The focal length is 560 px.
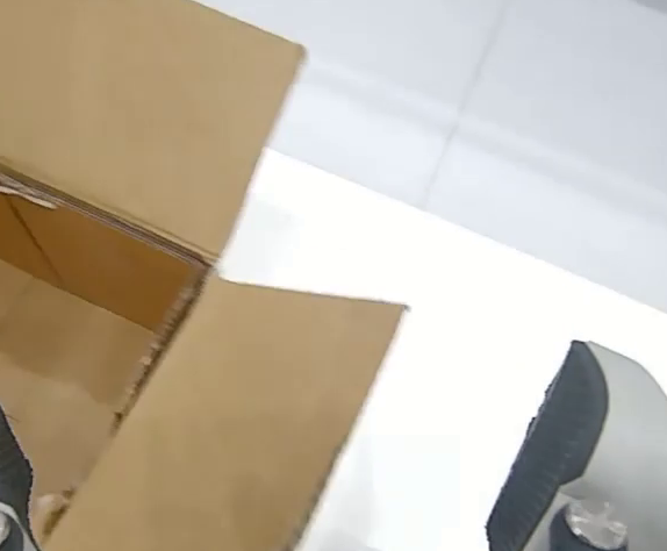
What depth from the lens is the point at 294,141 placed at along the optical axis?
1324mm

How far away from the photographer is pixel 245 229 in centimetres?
50.6

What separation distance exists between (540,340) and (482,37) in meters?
1.291

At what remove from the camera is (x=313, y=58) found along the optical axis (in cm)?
145.4

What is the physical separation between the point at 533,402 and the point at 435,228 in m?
0.173

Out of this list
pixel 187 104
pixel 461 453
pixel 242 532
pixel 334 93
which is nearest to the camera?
pixel 242 532

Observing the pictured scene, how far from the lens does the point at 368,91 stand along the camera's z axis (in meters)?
1.424

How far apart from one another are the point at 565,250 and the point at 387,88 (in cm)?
57.6

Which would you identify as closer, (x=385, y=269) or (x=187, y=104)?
(x=187, y=104)

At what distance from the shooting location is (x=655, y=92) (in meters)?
1.536

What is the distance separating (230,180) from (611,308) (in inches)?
14.60

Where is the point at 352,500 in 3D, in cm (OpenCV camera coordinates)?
(1.4, 17.0, 41.4)

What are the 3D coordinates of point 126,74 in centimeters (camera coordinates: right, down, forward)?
(-11.5, -10.9, 31.3)

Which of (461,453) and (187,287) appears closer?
(187,287)

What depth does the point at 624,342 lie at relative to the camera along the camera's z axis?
0.496 m

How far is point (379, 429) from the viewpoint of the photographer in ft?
1.442

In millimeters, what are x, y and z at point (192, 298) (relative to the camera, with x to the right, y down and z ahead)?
(-77, 15, 307)

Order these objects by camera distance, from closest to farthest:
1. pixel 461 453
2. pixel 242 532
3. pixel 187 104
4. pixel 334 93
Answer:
pixel 242 532
pixel 187 104
pixel 461 453
pixel 334 93

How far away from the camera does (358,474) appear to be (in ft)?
1.388

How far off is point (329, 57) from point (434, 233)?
3.533 feet

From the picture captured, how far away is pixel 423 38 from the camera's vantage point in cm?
153.5

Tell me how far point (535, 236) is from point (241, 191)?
1.095 metres

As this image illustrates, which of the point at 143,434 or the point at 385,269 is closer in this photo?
the point at 143,434
